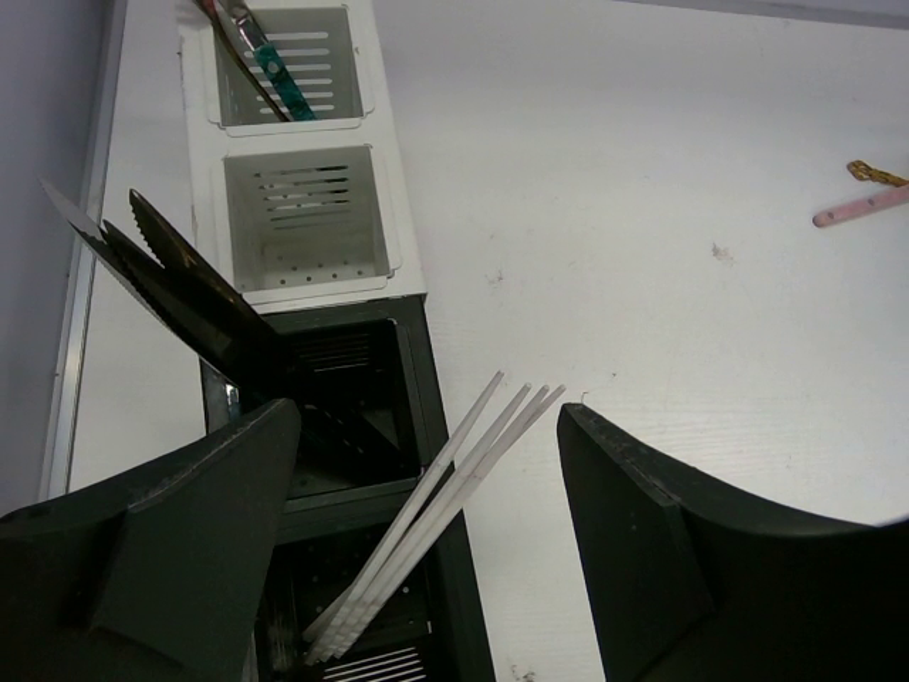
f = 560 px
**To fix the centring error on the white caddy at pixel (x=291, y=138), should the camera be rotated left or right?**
left

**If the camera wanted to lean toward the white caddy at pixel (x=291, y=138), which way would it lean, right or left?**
left

